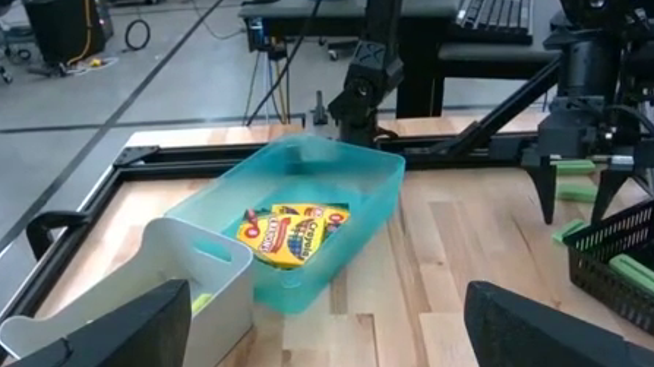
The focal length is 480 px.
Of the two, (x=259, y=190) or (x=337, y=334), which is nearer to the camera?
(x=337, y=334)

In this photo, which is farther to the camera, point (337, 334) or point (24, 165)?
point (24, 165)

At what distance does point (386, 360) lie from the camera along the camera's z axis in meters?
0.426

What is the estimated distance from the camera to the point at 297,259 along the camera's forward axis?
50.8 cm

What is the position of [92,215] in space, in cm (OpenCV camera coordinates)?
(-31.5, 4.3, 61.0)

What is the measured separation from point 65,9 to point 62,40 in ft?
0.773

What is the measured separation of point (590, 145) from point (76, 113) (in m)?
3.307

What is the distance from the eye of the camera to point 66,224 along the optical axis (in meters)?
0.577

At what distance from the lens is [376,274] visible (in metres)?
0.525

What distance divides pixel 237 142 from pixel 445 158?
33.6 cm

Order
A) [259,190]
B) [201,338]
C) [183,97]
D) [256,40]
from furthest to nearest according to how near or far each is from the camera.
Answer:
[183,97]
[256,40]
[259,190]
[201,338]

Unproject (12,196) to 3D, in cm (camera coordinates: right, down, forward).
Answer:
(-157.9, 6.2, 223.7)

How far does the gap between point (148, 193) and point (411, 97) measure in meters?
0.633

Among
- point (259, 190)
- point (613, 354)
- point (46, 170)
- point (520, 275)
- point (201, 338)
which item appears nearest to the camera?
point (613, 354)

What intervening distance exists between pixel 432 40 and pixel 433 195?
46.3 cm

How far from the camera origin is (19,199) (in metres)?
2.208

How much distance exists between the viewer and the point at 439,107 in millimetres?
1112

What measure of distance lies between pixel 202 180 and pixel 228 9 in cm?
488.0

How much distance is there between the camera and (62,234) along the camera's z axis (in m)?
0.574

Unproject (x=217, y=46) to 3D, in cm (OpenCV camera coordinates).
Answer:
(-100.7, -125.1, 433.5)

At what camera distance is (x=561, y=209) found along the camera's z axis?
62.2cm

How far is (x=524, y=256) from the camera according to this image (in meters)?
0.547
